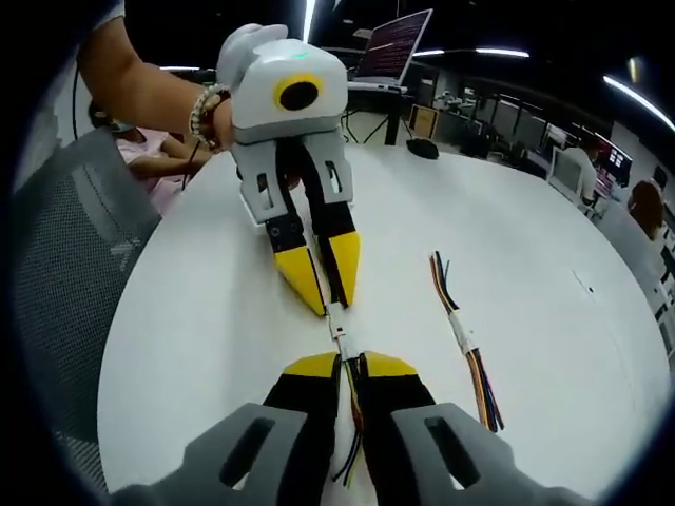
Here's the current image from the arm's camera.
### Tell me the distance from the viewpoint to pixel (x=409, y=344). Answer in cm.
I'd say 13.7 cm.

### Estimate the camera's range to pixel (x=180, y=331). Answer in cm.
I'd say 12.3 cm.

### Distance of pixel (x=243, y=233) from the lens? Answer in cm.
About 20.7 cm.

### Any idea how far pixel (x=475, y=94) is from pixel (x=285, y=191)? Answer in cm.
The distance is about 549.9 cm.

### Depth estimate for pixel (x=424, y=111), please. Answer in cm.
Roughly 358.5 cm.

